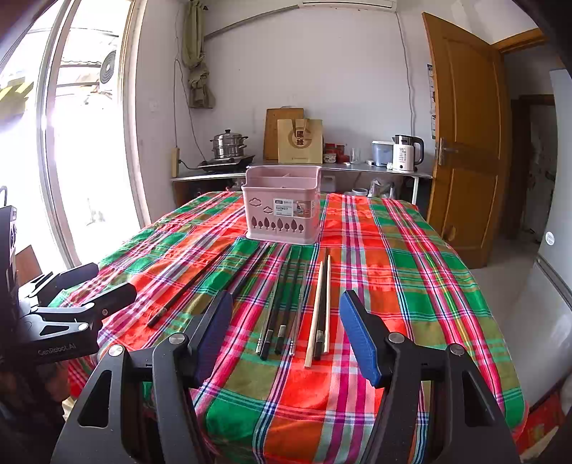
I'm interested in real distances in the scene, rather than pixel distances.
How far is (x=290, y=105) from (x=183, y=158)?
0.981 m

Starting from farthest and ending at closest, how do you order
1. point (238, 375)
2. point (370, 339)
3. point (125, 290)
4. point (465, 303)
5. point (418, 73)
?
point (418, 73), point (465, 303), point (238, 375), point (125, 290), point (370, 339)

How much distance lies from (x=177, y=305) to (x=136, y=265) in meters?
0.175

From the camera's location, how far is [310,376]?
178mm

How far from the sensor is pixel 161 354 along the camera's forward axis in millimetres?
60

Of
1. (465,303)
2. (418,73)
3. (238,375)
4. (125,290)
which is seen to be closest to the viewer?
(125,290)

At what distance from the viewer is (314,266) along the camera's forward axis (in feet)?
1.172

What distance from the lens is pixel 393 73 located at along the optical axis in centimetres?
128.4

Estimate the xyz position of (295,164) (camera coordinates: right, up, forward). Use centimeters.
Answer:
(6.5, 48.3, 152.3)

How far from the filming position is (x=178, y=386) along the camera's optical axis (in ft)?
0.158

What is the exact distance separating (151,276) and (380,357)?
0.381 meters

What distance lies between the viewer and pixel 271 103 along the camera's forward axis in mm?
1619

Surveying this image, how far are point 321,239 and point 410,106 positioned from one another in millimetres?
1680

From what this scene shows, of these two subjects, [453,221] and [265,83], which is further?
[265,83]

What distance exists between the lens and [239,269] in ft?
1.149

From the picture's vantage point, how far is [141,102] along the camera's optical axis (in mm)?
1080

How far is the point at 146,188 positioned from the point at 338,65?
173.6 centimetres

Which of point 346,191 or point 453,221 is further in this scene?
point 346,191

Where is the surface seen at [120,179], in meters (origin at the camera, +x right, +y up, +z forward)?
(-1.194, 0.394, 1.234)

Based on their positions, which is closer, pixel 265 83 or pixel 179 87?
pixel 179 87

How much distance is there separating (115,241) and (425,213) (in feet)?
10.141

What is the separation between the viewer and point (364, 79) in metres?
1.370

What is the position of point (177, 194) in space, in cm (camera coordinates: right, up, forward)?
(-87.2, 31.1, 160.4)
